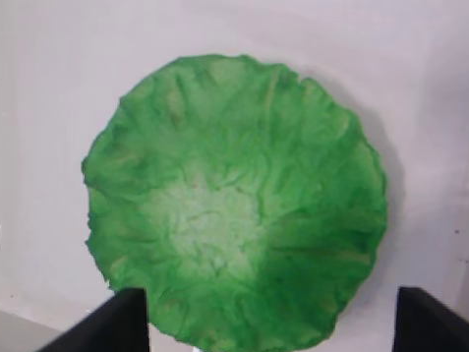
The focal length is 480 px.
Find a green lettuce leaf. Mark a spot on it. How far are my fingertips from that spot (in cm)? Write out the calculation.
Where the fingertips would meet: pixel (270, 319), depth ≈ 12.2 cm
Green lettuce leaf: pixel (235, 184), depth ≈ 18.6 cm
Ahead = object depth - fingertip depth = 18.6 - 12.2 = 6.4 cm
Right of the fingertips ≈ -1.4 cm
Down from the fingertips ≈ -3.9 cm
Straight-line distance = √(ahead² + right² + down²) = √(6.4² + (-1.4)² + (-3.9)²) = 7.6 cm
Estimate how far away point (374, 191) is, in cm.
17.2
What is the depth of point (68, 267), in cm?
23.7
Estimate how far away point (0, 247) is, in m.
0.25
